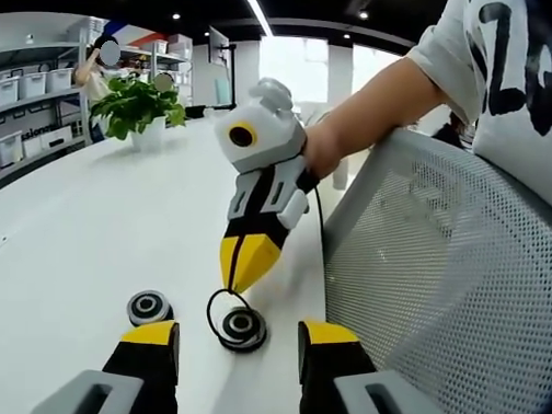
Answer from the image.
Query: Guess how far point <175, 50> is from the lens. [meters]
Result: Around 3.383 meters.
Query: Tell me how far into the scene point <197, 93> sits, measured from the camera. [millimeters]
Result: Around 4622 millimeters.
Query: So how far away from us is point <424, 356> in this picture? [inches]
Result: Around 5.5 inches.
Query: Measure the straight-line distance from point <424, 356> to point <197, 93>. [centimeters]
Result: Around 556.7 centimeters.
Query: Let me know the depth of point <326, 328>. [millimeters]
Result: Around 98 millimeters.
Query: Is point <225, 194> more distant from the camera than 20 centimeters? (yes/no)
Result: Yes.
